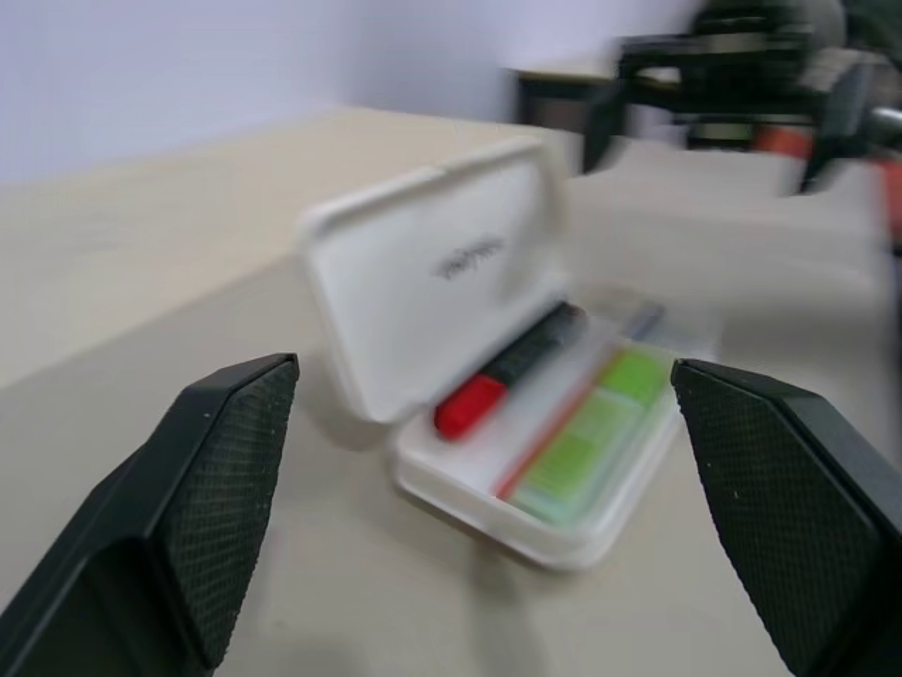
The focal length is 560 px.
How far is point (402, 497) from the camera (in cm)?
20.9
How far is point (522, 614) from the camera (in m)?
0.168
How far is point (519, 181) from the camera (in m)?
0.271
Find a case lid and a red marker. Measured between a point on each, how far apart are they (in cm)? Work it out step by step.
Case lid: at (433, 264), depth ~ 23.5 cm
Red marker: at (474, 401), depth ~ 23.3 cm
Gap in the image plane ~ 6.0 cm
Depth gap = 23.5 - 23.3 = 0.2 cm
Total distance = sqrt(gap in the image plane**2 + depth gap**2) = sqrt(6.0**2 + 0.2**2) = 6.0 cm
